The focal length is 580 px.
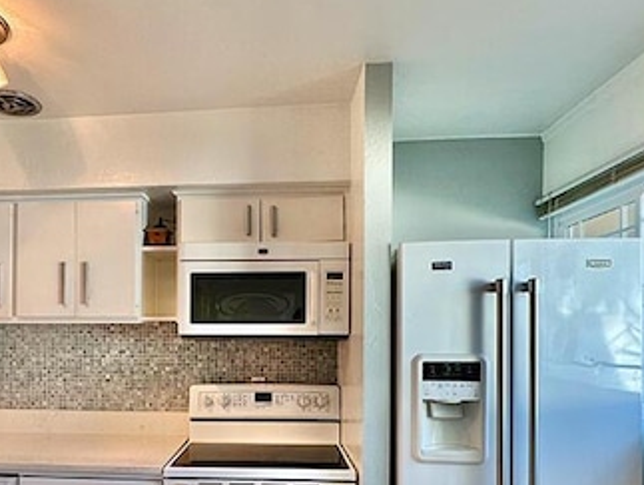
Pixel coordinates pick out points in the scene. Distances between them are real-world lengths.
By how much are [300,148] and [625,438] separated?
1.67 meters

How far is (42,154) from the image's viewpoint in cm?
260

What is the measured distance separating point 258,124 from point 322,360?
119 centimetres

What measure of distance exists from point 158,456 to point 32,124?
1623mm

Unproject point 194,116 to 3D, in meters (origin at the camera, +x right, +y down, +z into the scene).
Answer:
(-0.59, -0.55, 2.64)

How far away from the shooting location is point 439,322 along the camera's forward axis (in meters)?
2.17

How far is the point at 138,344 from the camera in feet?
9.44

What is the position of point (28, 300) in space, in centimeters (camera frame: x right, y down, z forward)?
(-141, 27, 258)

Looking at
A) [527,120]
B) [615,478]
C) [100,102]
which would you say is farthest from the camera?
[527,120]

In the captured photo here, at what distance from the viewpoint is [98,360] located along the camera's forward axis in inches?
112

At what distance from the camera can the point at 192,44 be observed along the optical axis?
2091 mm

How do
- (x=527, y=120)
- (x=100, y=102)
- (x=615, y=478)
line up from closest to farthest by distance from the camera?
(x=615, y=478) < (x=100, y=102) < (x=527, y=120)

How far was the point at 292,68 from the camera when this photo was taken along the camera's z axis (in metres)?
2.33

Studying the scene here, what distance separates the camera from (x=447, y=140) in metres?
3.20

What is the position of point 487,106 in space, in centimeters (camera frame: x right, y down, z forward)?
(70, -57, 282)

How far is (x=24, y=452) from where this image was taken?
2.27 metres

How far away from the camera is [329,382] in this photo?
2.93m

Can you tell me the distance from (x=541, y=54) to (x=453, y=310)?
3.18 ft

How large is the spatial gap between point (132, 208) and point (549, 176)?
2.03 m

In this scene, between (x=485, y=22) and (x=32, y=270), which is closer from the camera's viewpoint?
(x=485, y=22)

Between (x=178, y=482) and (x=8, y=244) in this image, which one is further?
(x=8, y=244)

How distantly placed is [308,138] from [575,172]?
1201 mm

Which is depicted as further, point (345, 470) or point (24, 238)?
point (24, 238)
